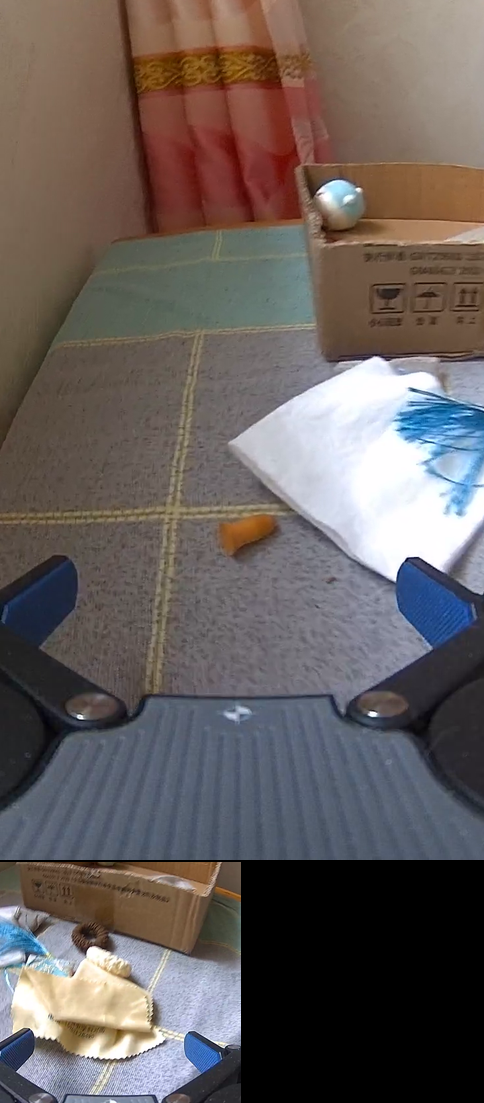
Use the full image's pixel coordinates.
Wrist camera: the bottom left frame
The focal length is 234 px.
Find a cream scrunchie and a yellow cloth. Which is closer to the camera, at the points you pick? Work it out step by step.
Cream scrunchie: pixel (108, 959), depth ≈ 21.3 cm
Yellow cloth: pixel (87, 1010), depth ≈ 17.6 cm
Depths: 17.6 < 21.3
Closer to the camera: yellow cloth
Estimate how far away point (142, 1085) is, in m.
0.157
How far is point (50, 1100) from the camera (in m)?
0.056
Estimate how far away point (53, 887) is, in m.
0.282
